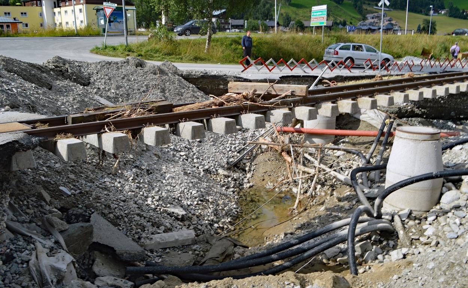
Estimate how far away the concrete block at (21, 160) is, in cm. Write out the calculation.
Endpoints: (10, 167), (36, 163)
True size: about 30.4 cm
Size in the image = sqrt((36 - 10)^2 + (167 - 163)^2) = 26 px
Focal length: about 390 px
Distance from the camera = focal length * true size / size in the image = 390 * 30.4 / 26 = 456.0 cm
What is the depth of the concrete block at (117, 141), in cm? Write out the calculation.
Endpoints: (101, 142), (129, 142)
True size: about 36.6 cm
Size in the image = 129 - 101 = 28 px
Distance from the camera = focal length * true size / size in the image = 390 * 36.6 / 28 = 509.8 cm
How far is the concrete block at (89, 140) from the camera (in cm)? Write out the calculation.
Endpoints: (79, 137), (100, 146)
True size: about 30.9 cm
Size in the image = sqrt((100 - 79)^2 + (146 - 137)^2) = 23 px
Distance from the camera = focal length * true size / size in the image = 390 * 30.9 / 23 = 524.0 cm
